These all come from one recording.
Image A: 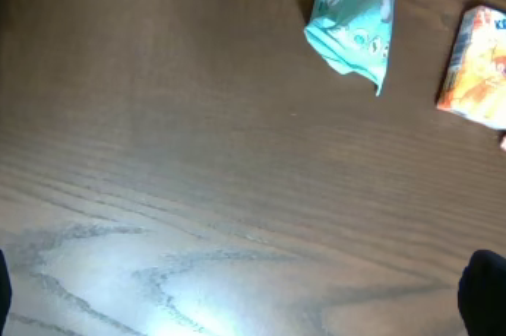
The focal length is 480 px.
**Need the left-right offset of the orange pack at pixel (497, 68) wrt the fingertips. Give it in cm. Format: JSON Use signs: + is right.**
{"right_cm": 17.9}

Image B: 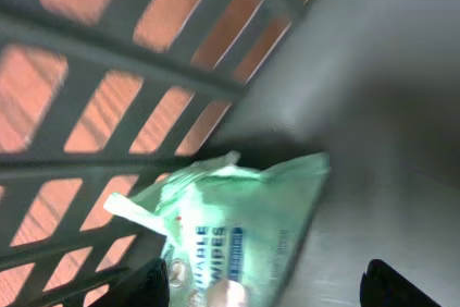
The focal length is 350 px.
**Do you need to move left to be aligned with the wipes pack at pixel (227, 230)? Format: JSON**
{"answer": true}

